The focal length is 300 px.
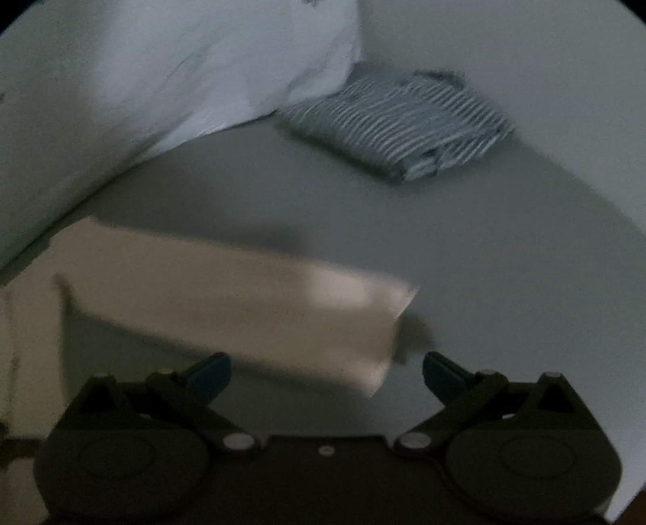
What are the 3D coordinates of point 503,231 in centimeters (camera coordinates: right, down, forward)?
(15.5, -3.8, 23.1)

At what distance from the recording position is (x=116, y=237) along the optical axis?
302 millimetres

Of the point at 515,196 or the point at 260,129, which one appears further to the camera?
the point at 260,129

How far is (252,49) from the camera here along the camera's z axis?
38.5cm

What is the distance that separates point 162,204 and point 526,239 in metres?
0.404

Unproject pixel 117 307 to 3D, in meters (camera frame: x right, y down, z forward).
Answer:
(-0.188, 0.029, 0.229)

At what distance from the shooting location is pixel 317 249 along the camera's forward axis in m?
0.245

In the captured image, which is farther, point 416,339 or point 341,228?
point 341,228

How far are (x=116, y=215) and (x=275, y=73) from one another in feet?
1.125

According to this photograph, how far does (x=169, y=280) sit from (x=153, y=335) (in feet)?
0.180

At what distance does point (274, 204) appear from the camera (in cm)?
29.4

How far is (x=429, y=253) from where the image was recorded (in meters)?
0.228

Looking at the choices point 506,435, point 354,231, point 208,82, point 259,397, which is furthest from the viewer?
point 208,82

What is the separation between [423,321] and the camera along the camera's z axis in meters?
0.192

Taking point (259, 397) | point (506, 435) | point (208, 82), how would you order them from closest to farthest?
point (506, 435)
point (259, 397)
point (208, 82)

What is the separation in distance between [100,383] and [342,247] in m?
0.200

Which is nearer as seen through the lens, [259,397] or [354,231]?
[259,397]

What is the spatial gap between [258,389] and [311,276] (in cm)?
9.2

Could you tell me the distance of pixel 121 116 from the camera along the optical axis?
0.372 metres

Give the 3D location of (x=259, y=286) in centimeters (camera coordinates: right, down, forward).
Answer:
(-4.9, 0.8, 22.5)

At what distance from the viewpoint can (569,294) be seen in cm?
18.2

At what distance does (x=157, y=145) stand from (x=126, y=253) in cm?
30.6

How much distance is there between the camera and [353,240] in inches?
9.74
